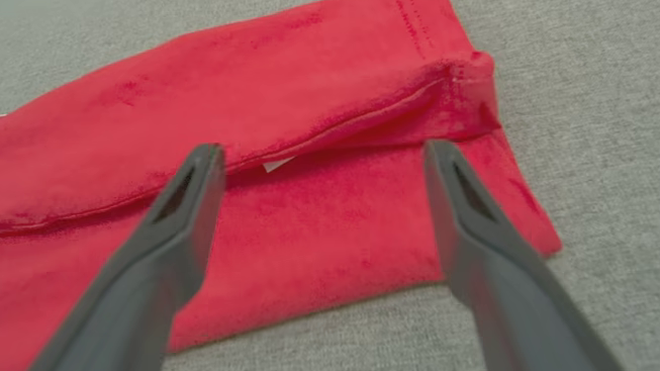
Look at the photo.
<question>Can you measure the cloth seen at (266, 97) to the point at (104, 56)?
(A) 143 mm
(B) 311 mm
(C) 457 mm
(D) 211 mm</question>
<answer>(A) 143 mm</answer>
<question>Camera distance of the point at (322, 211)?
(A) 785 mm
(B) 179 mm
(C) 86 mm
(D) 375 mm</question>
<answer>(B) 179 mm</answer>
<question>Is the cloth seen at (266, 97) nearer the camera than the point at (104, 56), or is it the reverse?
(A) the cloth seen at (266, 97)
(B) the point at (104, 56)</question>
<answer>(A) the cloth seen at (266, 97)</answer>
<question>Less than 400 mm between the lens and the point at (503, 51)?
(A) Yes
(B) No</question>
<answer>(A) Yes</answer>
